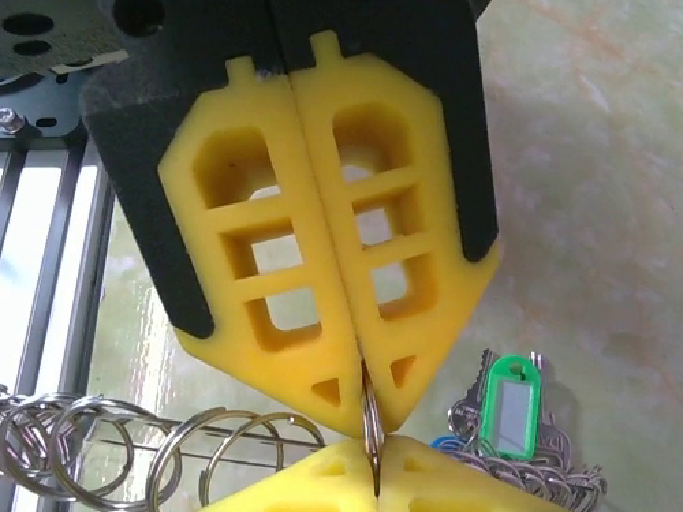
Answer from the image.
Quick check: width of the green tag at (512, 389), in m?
About 0.022 metres across.

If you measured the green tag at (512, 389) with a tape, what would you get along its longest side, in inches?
Around 1.6 inches long.

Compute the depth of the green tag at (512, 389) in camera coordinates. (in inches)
8.6 inches.

